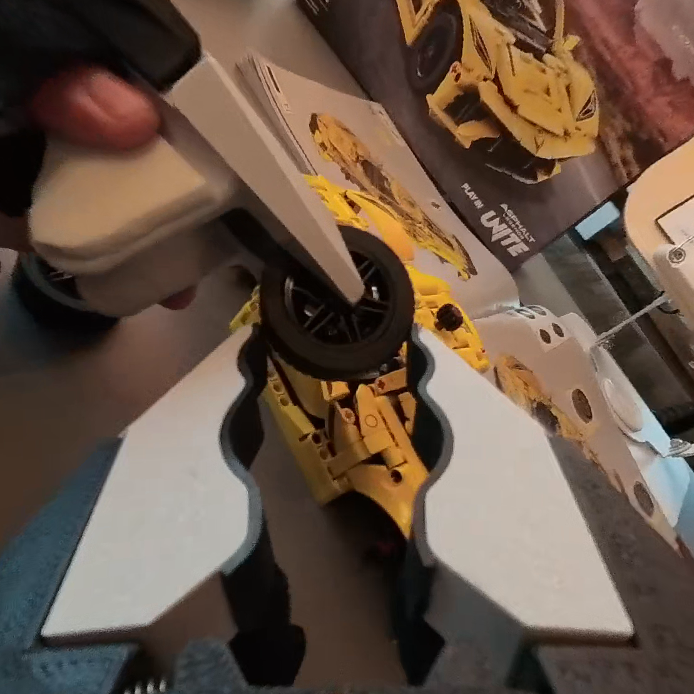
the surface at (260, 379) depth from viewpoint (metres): 0.13
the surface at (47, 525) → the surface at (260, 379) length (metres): 0.06
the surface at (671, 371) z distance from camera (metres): 3.44
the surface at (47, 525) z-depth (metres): 0.07
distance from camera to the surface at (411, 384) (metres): 0.13
